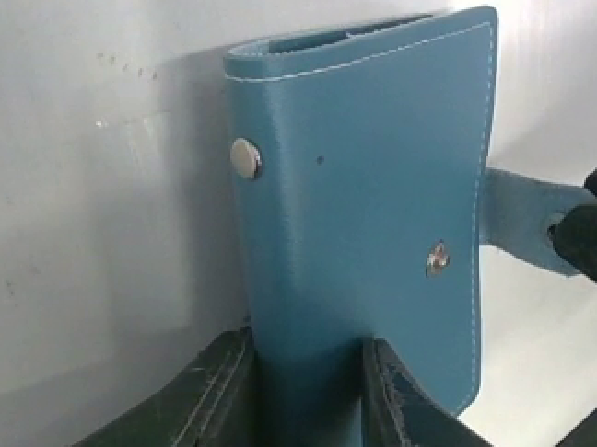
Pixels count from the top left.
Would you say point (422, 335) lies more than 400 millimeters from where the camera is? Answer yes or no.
no
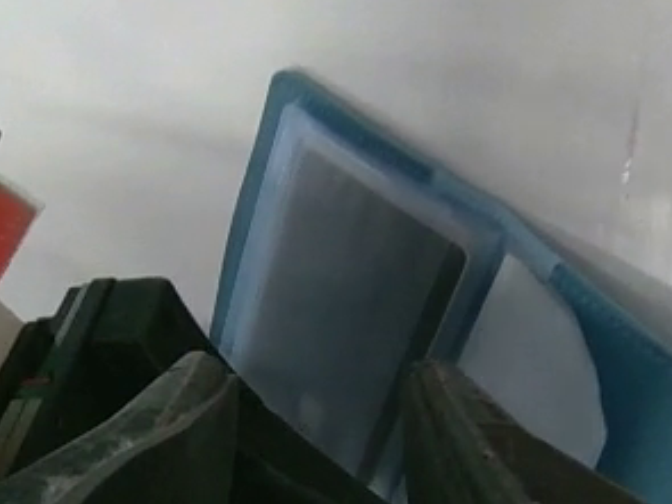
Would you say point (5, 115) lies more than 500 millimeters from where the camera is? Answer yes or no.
no
